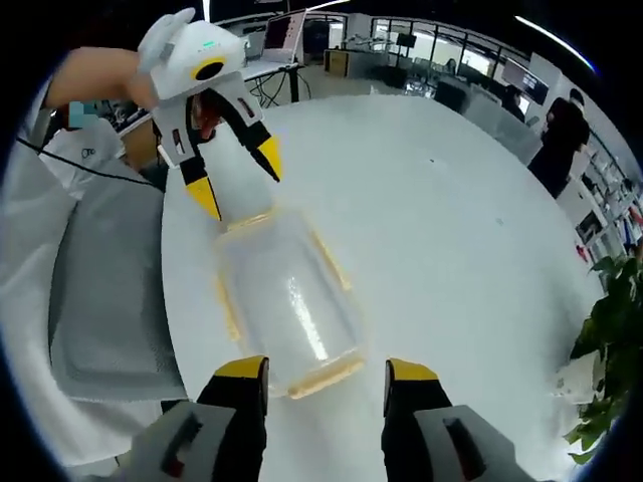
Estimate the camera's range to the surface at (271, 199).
Estimated at 13.2 in.
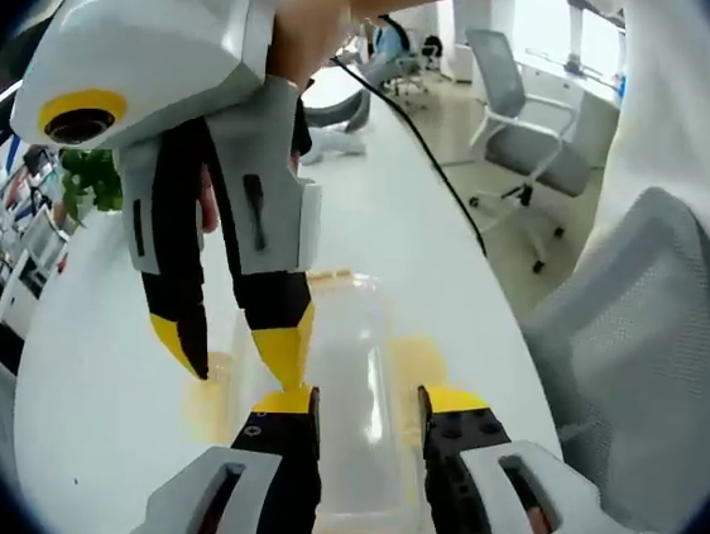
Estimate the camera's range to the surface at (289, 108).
Estimated at 2.7 in.
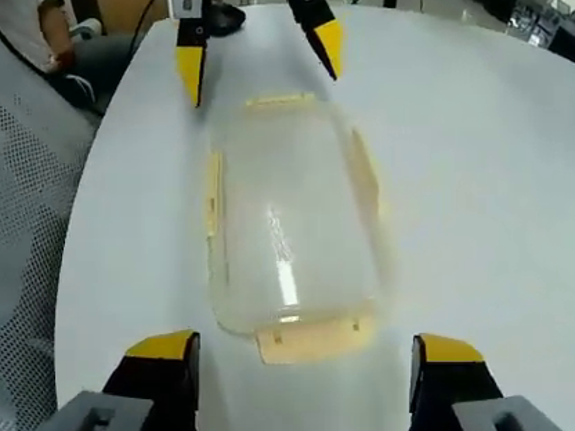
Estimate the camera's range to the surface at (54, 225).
Estimated at 7.4 in.
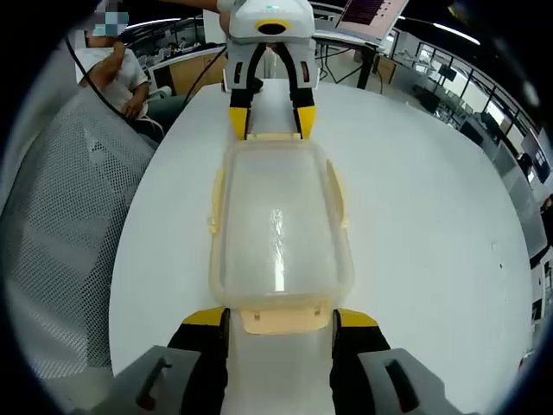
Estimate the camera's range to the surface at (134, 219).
Estimated at 6.1 in.
